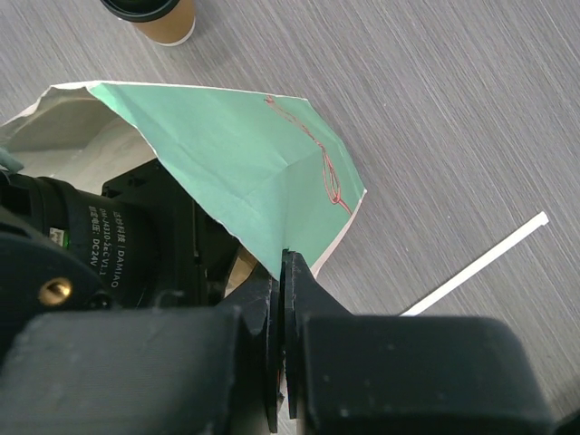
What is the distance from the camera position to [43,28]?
419 millimetres

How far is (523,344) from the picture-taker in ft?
1.413

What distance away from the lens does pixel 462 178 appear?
1.393ft

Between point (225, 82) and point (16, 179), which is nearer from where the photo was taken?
point (16, 179)

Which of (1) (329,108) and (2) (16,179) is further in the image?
(1) (329,108)

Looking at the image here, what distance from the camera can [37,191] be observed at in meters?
0.118

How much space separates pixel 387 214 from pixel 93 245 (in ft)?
1.161

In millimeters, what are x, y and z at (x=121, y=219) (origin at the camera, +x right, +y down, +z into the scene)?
(-67, 1, 139)

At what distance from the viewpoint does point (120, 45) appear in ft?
1.376

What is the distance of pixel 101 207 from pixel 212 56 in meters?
0.341

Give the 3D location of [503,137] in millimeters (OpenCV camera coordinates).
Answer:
(255, -96, 423)

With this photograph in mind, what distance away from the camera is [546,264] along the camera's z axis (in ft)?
1.403

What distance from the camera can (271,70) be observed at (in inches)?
16.55

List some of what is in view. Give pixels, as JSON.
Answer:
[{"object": "mint-green paper bag", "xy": [244, 155]}]

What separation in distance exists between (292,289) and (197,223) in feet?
0.242

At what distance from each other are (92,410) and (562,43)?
563 millimetres

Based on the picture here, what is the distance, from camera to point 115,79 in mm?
421
